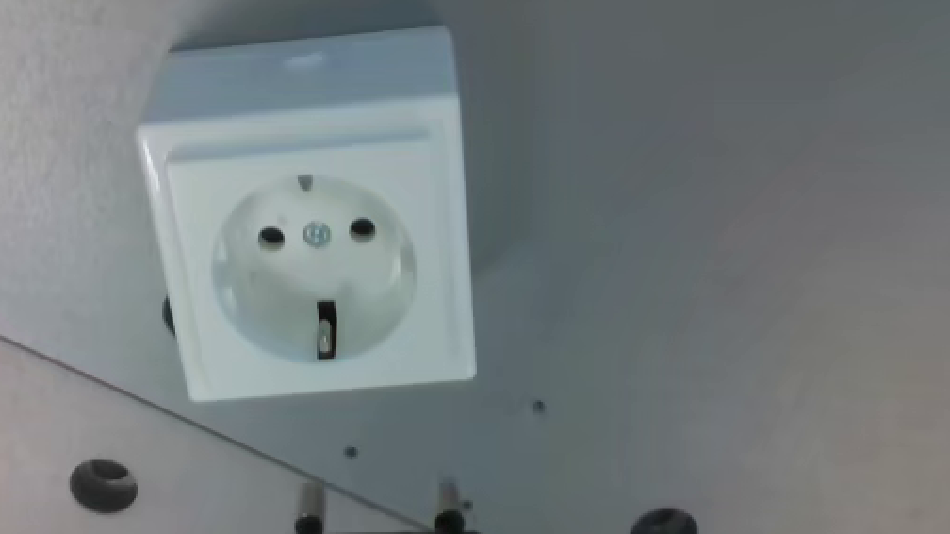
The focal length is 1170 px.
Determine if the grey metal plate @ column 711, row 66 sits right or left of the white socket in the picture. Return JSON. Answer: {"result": "right"}
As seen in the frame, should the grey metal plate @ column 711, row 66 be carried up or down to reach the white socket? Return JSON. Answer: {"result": "down"}
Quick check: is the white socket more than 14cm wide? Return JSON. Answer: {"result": false}
